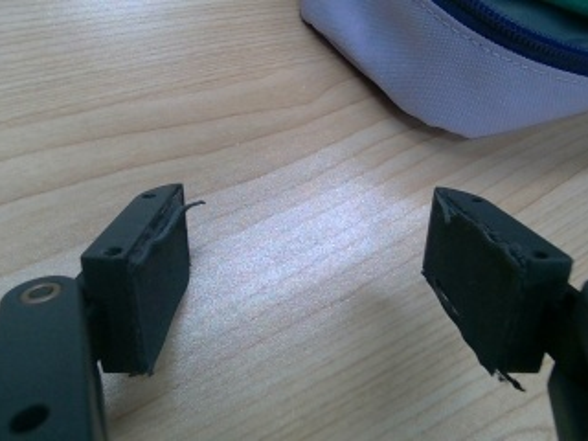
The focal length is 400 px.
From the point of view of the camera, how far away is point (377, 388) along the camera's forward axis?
0.335 ft

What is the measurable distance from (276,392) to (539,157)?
0.137 metres

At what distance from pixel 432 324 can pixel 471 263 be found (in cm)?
3.7

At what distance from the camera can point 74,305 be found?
60 mm

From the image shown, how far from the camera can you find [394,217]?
0.129m

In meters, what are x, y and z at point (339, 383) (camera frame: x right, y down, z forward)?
(0.011, 0.041, 0.101)

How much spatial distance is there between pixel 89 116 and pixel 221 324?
0.076 metres

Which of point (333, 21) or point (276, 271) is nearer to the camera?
point (276, 271)

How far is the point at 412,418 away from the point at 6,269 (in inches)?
4.22

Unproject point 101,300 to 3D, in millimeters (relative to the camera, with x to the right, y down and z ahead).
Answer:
(-32, 13, 65)

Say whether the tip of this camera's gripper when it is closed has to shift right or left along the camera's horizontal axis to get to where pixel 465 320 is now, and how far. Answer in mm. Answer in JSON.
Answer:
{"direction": "right", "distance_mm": 35}

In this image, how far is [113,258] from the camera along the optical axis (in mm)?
63

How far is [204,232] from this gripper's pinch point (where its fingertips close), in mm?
28

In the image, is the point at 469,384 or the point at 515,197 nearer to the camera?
the point at 469,384

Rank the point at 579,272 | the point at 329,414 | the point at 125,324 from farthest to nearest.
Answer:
the point at 579,272 → the point at 329,414 → the point at 125,324

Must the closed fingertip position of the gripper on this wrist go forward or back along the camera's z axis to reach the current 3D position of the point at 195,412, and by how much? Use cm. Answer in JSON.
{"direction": "back", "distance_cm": 1.7}

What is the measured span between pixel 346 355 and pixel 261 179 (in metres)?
0.057

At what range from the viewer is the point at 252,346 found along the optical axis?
10.0 cm

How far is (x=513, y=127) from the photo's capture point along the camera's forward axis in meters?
0.147

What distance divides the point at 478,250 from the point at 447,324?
1.68 inches

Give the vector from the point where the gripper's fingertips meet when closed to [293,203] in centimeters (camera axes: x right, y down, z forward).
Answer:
(-0.2, -0.1, 1.5)

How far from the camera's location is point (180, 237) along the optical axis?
8.6cm

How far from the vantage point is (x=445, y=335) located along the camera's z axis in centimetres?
11.4

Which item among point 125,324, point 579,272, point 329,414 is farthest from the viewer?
point 579,272

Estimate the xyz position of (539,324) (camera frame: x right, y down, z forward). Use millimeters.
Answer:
(44, 19, 73)

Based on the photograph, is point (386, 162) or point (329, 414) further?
point (386, 162)

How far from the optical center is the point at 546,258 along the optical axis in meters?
0.069
